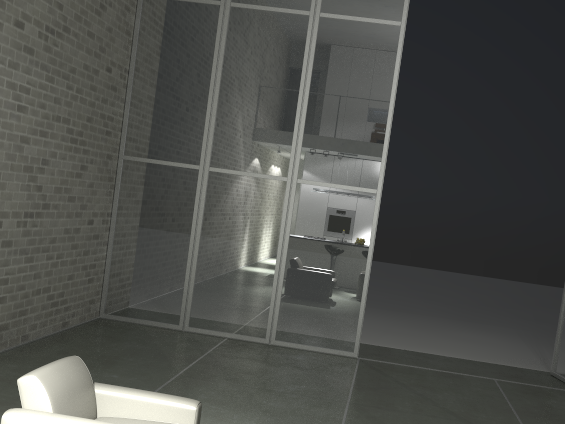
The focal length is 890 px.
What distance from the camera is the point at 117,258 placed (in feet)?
36.0

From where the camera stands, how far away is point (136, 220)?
35.9 ft

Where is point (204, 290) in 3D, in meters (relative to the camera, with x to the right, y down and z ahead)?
(-0.95, 0.96, 10.82)

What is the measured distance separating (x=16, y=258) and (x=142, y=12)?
12.9 feet

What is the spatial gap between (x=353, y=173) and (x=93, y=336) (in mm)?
3560

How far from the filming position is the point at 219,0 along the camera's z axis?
10809 millimetres

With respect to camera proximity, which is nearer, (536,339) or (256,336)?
(256,336)

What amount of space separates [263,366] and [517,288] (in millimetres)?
19881

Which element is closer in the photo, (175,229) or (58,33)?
(58,33)

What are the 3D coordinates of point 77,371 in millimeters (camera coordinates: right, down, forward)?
(-1152, 897, 4949)

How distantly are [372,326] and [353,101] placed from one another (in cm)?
442

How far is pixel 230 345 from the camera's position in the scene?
10.3 m

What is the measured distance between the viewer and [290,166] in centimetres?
1068

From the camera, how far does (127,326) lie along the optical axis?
1064 centimetres

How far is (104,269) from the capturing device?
10977 mm

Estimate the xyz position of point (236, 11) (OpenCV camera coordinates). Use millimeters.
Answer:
(-549, -2389, 10780)

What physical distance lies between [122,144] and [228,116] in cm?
135

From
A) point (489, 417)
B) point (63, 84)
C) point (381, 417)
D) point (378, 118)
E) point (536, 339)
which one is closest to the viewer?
point (381, 417)

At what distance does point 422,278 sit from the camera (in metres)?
26.3

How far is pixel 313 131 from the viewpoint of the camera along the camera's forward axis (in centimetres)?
1066

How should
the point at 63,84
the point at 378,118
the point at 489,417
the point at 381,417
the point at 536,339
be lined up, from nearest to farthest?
the point at 381,417 → the point at 489,417 → the point at 63,84 → the point at 378,118 → the point at 536,339

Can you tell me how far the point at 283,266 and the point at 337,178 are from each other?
1238 mm

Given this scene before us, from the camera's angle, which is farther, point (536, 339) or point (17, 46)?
point (536, 339)
